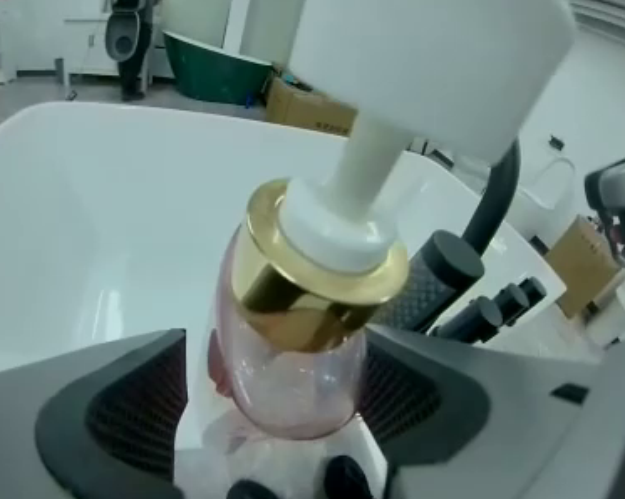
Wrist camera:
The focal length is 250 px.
| pixel (495, 174) depth estimate | 0.6 ft |
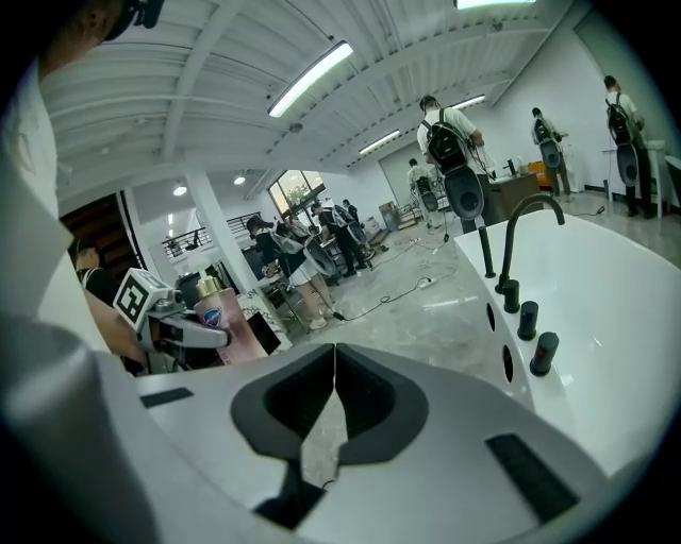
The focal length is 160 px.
| pixel (405, 218) depth estimate | 16.4 ft |
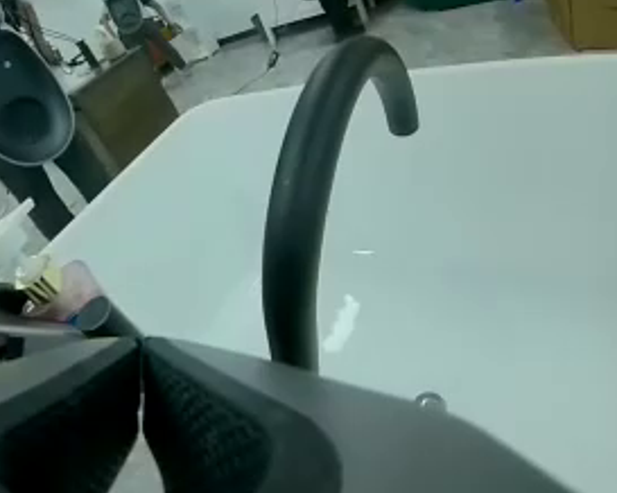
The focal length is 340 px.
| pixel (455, 41) depth estimate | 6.5 ft |
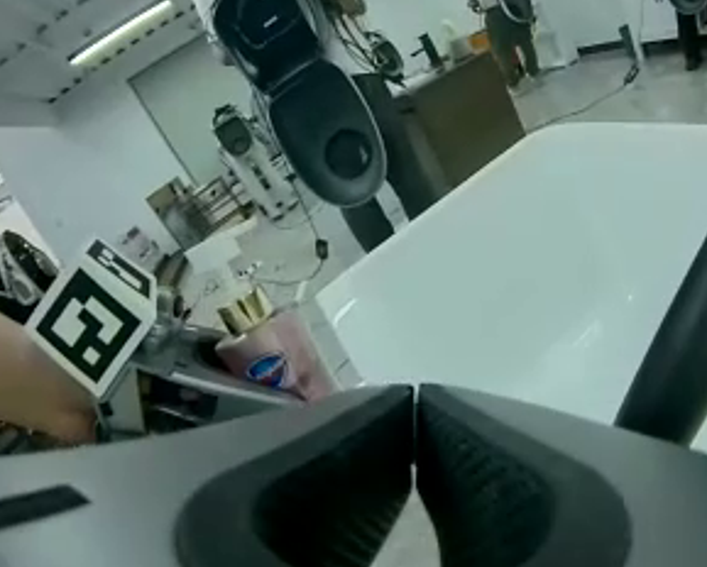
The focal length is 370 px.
| pixel (497, 326) depth estimate | 2.8 ft |
